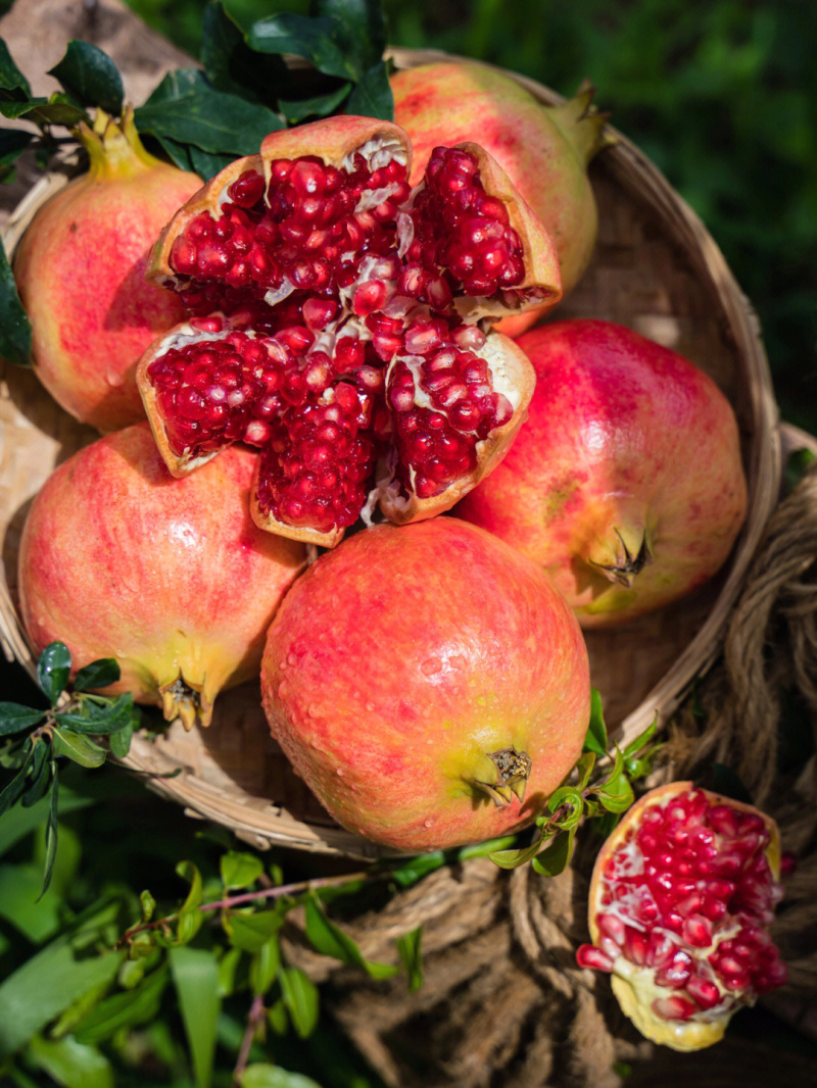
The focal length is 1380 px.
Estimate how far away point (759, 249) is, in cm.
57.9
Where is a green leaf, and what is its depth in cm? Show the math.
Pixel: (205, 115)
Edges: (146, 101), (281, 128)
Size in the image = sqrt((281 - 146)^2 + (128 - 101)^2) = 138 px
Actual size ≈ 4.0 cm
Distance = focal length * actual size / size in the image = 1380 * 4.0 / 138 = 40.0 cm
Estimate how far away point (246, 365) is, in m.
0.36
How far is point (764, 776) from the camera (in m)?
0.41
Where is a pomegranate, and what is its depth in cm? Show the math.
Pixel: (346, 326)
Edges: (255, 517), (441, 149)
Size in the image = sqrt((441 - 255)^2 + (517 - 149)^2) = 412 px
Actual size ≈ 10.8 cm
Distance = focal length * actual size / size in the image = 1380 * 10.8 / 412 = 36.2 cm
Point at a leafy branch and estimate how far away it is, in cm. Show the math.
Pixel: (585, 796)
Edges: (513, 869), (653, 723)
Size in the image = sqrt((653 - 513)^2 + (869 - 723)^2) = 202 px
Actual size ≈ 5.4 cm
Distance = focal length * actual size / size in the image = 1380 * 5.4 / 202 = 36.9 cm
